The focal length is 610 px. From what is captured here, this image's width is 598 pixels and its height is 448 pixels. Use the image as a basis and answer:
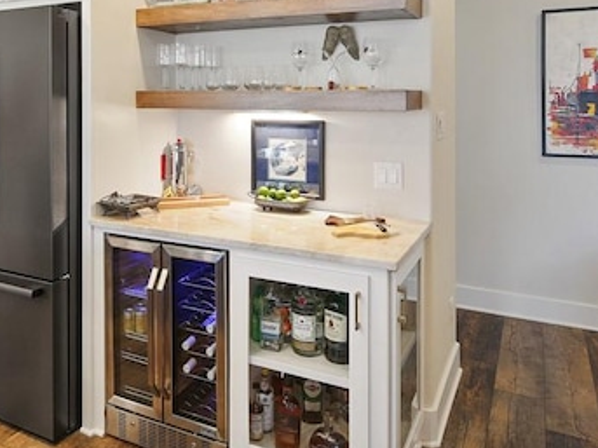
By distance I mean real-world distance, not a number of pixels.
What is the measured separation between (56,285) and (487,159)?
3.09 meters

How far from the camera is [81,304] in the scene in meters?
2.62

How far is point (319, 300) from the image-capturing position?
230 centimetres

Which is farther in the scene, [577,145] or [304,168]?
[577,145]

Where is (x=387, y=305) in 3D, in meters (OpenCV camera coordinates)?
(0.28, 0.27, 2.05)

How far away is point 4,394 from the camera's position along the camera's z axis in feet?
8.70

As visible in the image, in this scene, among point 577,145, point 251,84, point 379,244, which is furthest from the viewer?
point 577,145

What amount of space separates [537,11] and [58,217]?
132 inches

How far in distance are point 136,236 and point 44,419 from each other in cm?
90

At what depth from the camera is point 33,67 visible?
2.40m

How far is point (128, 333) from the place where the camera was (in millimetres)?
2612

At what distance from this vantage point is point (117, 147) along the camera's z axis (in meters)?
2.72

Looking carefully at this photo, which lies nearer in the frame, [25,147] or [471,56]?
[25,147]

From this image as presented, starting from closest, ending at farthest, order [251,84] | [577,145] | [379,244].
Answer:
[379,244], [251,84], [577,145]

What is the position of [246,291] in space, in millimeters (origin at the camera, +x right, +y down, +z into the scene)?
(-199, 250, 2262)

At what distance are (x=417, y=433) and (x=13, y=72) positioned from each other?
230 centimetres

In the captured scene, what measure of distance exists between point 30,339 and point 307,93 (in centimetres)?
160

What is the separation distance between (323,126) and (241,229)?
699mm

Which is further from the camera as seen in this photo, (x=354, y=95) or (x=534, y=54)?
(x=534, y=54)

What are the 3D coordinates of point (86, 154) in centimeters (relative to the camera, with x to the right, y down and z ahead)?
(-93, -30, 255)

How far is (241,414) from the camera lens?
7.61 ft

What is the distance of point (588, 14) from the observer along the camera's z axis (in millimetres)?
3976

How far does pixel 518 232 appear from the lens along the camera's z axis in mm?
4374
